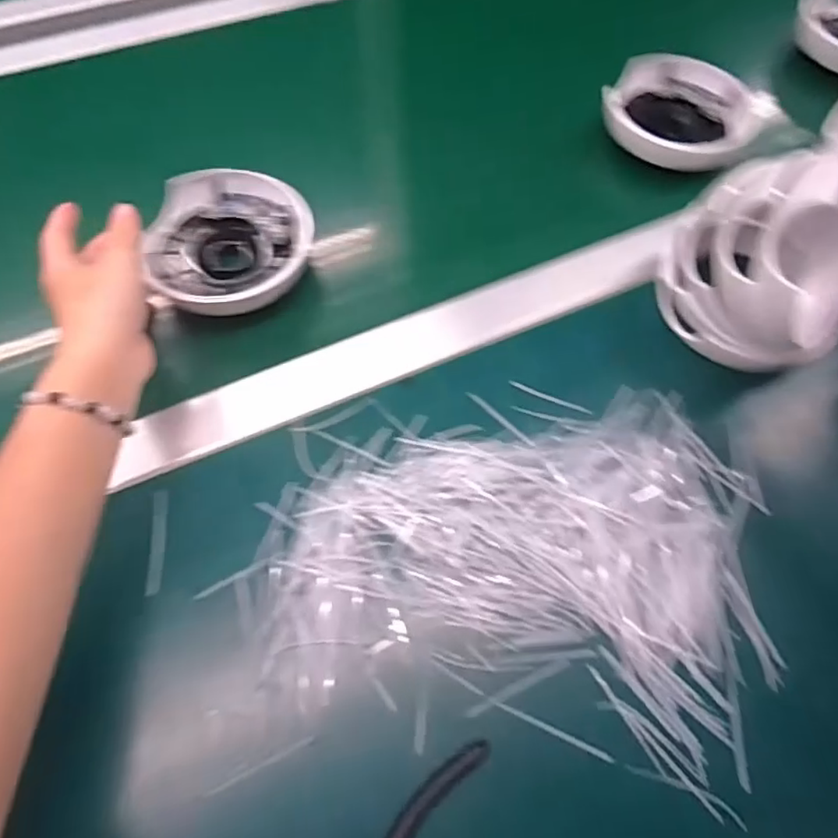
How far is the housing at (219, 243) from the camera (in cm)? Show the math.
Endpoints: (142, 239), (315, 239)
Real span ~ 12.2 cm
Apparent span = 315 - 142 = 173 px
Focal length ~ 610 px
Distance = focal length * real span / apparent span = 610 * 12.2 / 173 = 43.0 cm
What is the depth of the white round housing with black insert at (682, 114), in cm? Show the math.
Endpoints: (601, 113), (784, 114)
Real span ~ 15.4 cm
Apparent span = sqrt((784 - 601)**2 + (114 - 113)**2) = 183 px
Distance = focal length * real span / apparent span = 610 * 15.4 / 183 = 51.3 cm
